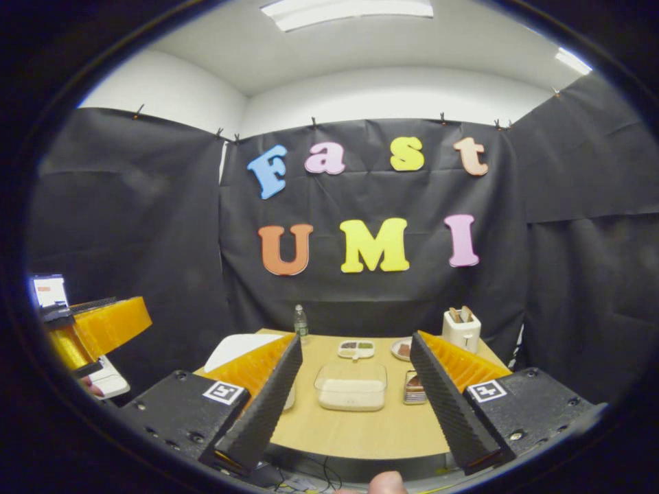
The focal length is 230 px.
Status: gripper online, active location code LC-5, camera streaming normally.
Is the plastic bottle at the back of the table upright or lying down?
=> The bottle is standing upright.
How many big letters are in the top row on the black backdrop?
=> Four
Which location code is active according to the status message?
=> LC-5
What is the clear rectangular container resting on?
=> A light wooden table
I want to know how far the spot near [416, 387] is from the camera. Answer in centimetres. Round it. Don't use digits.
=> Forty-six centimetres.
